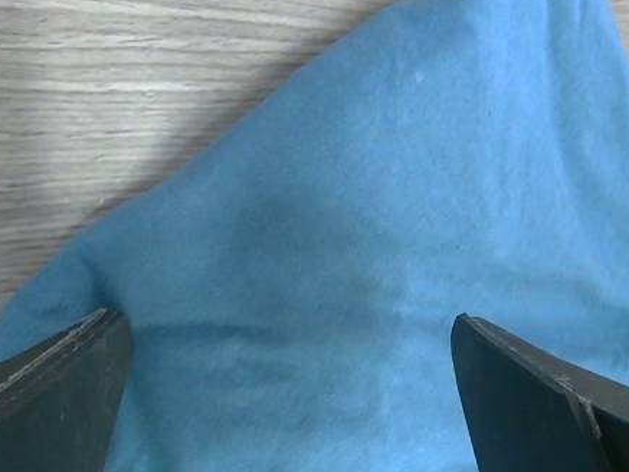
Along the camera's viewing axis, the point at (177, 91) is 16.1 centimeters out.
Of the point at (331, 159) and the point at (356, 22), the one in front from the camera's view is the point at (331, 159).
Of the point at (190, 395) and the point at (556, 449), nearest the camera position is the point at (556, 449).
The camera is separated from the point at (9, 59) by 14.0 centimeters.
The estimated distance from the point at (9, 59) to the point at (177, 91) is 4.3 centimeters.
